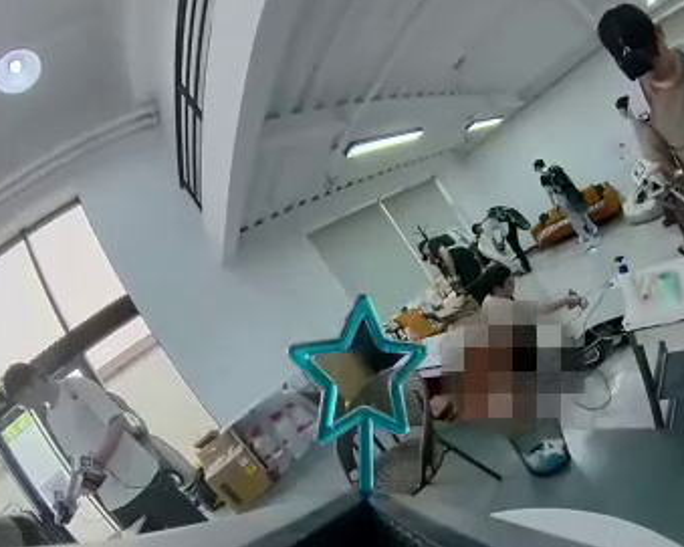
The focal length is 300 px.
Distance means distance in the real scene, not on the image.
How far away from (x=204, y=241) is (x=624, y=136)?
6593 millimetres

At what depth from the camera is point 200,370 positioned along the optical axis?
11.516 feet

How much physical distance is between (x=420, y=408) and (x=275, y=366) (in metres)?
3.06

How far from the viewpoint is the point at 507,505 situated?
856 mm

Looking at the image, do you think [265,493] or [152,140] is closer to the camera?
[265,493]

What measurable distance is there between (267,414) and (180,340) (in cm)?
148.5

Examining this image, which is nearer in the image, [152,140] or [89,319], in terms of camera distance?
[89,319]

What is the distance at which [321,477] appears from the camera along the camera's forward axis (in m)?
2.35

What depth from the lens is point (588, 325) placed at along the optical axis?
7.168 feet

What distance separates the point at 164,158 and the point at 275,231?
201.6 cm

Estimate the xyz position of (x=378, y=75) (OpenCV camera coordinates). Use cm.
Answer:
(30.9, -192.0, 279.5)

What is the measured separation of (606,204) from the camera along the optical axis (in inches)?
171.78

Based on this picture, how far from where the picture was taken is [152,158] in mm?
4210

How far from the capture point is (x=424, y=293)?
17.170ft

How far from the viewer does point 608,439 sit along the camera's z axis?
83.1cm

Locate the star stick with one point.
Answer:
(360, 366)

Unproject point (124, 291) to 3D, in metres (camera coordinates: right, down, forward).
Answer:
(-2.920, 0.122, 3.702)
